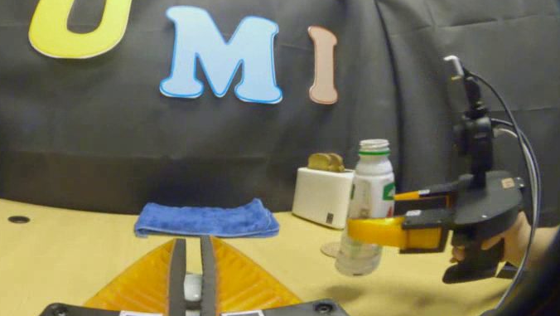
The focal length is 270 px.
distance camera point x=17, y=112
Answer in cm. Approximately 43.5 cm.
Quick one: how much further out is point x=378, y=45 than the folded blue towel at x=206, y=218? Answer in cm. That's about 34.8 cm.
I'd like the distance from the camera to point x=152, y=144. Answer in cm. Somewhere near 65.1 cm.
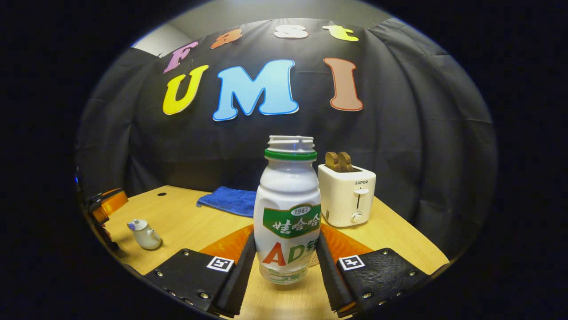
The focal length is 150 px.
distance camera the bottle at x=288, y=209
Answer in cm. Approximately 8.7 cm.
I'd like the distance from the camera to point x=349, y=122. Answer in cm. Somewhere near 49.3 cm.
